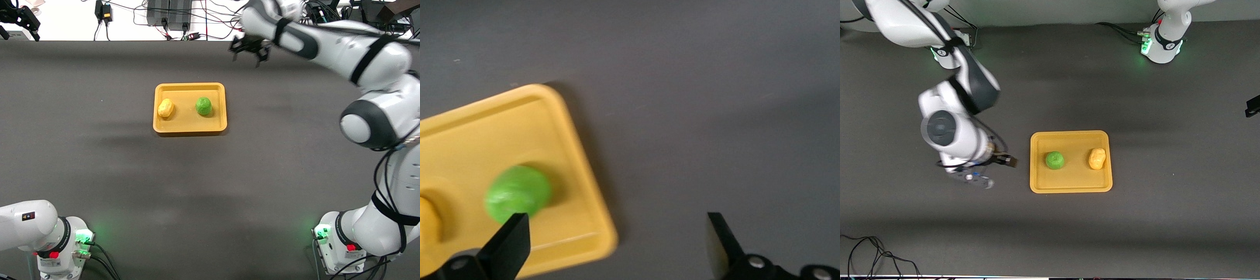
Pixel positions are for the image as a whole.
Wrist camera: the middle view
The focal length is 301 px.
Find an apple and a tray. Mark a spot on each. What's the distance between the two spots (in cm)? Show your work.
Apple: at (518, 193), depth ≈ 35.8 cm
Tray: at (458, 146), depth ≈ 41.6 cm
Difference across the image ≈ 11.8 cm
Depth difference = 41.6 - 35.8 = 5.8 cm
Straight-line distance = √(difference across the image² + depth difference²) = √(11.8² + 5.8²) = 13.1 cm
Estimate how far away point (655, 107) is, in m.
0.392
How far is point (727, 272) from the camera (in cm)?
10.3
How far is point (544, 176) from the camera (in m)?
0.411
